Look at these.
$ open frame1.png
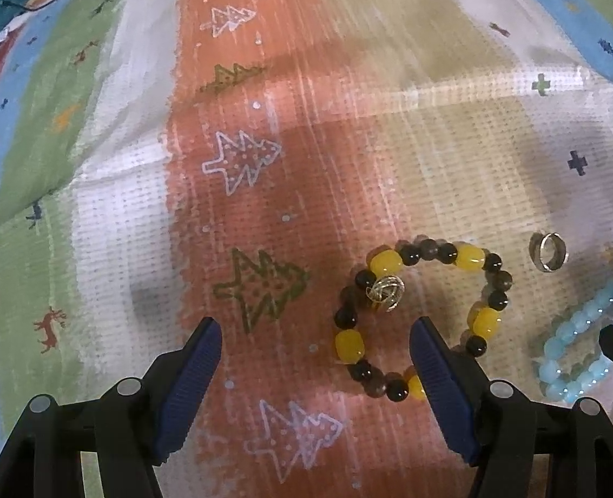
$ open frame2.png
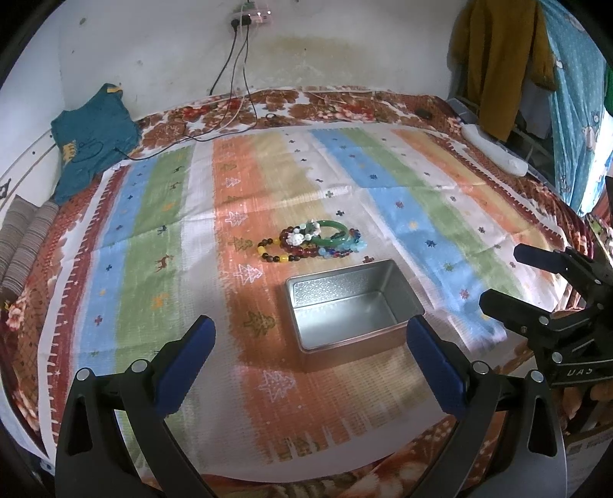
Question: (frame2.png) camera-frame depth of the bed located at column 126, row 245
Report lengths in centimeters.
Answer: 35.6

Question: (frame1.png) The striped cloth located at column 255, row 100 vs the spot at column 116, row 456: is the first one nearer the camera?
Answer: Nope.

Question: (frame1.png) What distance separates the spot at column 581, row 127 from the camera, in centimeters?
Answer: 14.7

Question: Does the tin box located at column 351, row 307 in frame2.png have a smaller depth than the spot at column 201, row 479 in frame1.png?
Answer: Nope.

